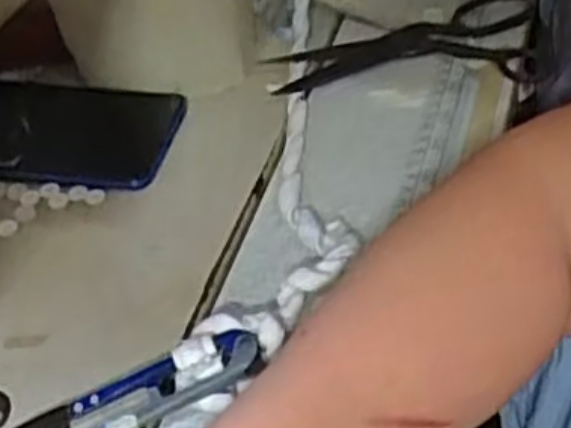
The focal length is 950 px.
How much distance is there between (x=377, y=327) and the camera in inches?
13.64

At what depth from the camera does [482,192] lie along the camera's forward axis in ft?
1.245

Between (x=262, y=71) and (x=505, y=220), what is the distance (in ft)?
0.780

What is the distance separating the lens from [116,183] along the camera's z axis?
19.65 inches

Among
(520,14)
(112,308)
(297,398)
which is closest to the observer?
(297,398)

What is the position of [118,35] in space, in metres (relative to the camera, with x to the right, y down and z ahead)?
(-0.090, -0.096, 0.514)

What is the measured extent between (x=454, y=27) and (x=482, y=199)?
0.234m

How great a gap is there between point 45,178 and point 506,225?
0.257 m

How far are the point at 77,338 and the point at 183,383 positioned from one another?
65 millimetres

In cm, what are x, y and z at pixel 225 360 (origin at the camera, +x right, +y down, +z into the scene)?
(-2.5, 6.1, 40.0)

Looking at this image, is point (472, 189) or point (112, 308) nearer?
point (472, 189)

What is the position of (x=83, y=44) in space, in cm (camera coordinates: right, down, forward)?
(-11.3, -9.5, 53.8)

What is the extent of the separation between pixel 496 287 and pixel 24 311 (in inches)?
8.76

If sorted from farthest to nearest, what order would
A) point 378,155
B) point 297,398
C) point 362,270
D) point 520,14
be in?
point 520,14, point 378,155, point 362,270, point 297,398

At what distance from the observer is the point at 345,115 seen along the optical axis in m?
0.534

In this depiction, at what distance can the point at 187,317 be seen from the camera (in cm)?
44.2

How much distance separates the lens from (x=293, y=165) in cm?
49.7

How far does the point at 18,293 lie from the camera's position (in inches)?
18.17

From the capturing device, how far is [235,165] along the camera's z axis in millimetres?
523

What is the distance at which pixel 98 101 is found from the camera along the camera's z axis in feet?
1.862

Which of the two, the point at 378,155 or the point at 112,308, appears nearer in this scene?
the point at 112,308

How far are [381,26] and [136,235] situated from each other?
21.9 centimetres
